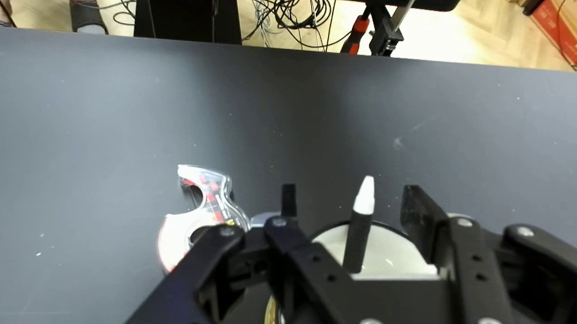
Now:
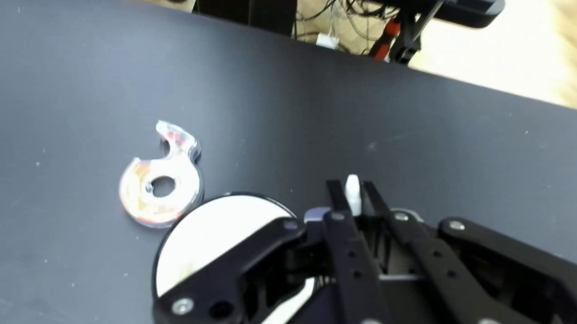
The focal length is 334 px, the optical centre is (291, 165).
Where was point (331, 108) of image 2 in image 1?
[345, 113]
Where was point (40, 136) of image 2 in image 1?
[30, 218]
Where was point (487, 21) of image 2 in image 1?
[453, 5]
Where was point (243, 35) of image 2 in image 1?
[232, 55]
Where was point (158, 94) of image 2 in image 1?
[160, 136]
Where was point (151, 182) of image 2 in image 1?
[190, 237]
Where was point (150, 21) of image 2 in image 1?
[124, 58]
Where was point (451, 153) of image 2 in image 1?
[467, 131]
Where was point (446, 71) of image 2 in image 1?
hidden
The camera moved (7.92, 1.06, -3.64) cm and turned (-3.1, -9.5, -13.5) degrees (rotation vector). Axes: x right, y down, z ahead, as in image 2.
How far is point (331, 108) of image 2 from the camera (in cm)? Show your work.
Same point in image 1: (345, 113)
Lens distortion: small
Corrected for the turn = (345, 113) rotated by (3.1, 9.5, 13.5) degrees = (418, 113)
Shift in x = 418 − 331 = 87 px
Pixels from centre = 418 − 291 = 127 px
Depth = (focal length × move right − pixels from centre × move ahead) ÷ shift = (334 × 7.92 − 127 × (-3.64)) ÷ 87 = (2645.28 − (-462.28)) ÷ 87 = 3107.56 ÷ 87 = 35.7 cm
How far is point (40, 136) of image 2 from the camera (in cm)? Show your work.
Same point in image 1: (30, 218)
Lens distortion: small
Corrected for the turn = (30, 218) rotated by (3.1, 9.5, 13.5) degrees = (107, 146)
Shift in x = 107 − 40 = 67 px
Pixels from centre = 107 − 291 = -184 px
Depth = (focal length × move right − pixels from centre × move ahead) ÷ shift = (334 × 7.92 − (-184) × (-3.64)) ÷ 67 = (2645.28 − 669.76) ÷ 67 = 1975.52 ÷ 67 = 29.5 cm
